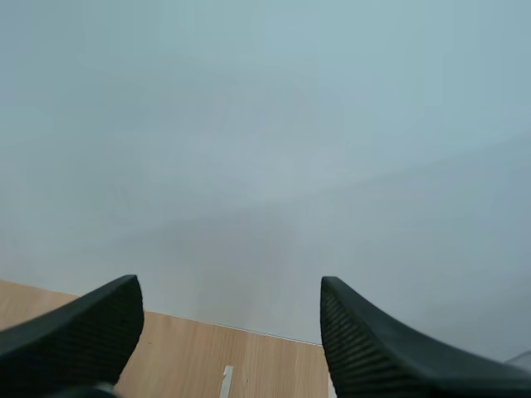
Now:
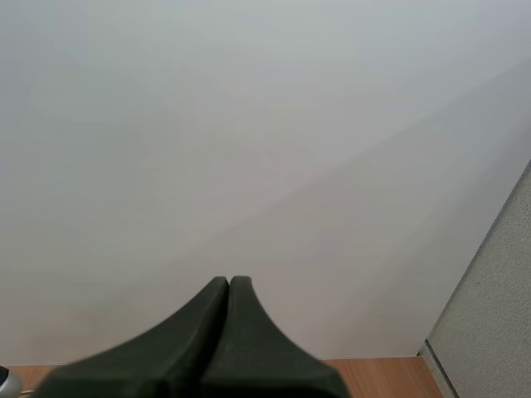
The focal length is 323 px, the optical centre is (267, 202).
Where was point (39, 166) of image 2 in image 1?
[22, 38]
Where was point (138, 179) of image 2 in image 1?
[180, 93]
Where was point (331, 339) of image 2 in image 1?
hidden
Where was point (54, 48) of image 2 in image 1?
out of view
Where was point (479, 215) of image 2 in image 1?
out of view
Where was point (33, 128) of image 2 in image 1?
out of view
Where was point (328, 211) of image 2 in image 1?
[460, 202]
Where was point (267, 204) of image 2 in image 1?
[373, 172]
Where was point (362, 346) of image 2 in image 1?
hidden
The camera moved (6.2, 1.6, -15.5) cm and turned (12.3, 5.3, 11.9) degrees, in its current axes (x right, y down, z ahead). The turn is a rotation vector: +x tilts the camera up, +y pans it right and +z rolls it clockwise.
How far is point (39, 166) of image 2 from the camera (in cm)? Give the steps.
In image 1: (22, 38)
Lens distortion: small
Without the rotation = (22, 38) rotated by (-12.3, -5.3, -11.9) degrees = (-32, 164)
Disparity in x = -32 - 39 = -71 px
Pixels from centre = -32 - 267 = -299 px
Depth = (focal length * move right - pixels from centre * move ahead) / disparity = (323 * 6.2 - (-299) * (-15.5)) / (-71) = (2002.6 - 4634.5) / (-71) = -2631.9 / (-71) = 37.1 cm
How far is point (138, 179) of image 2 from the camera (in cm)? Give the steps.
In image 1: (180, 93)
Lens distortion: small
Without the rotation = (180, 93) rotated by (-12.3, -5.3, -11.9) degrees = (138, 186)
Disparity in y = 186 - 179 = 7 px, too small to triangulate
Estimated depth ≈ 39.5 cm
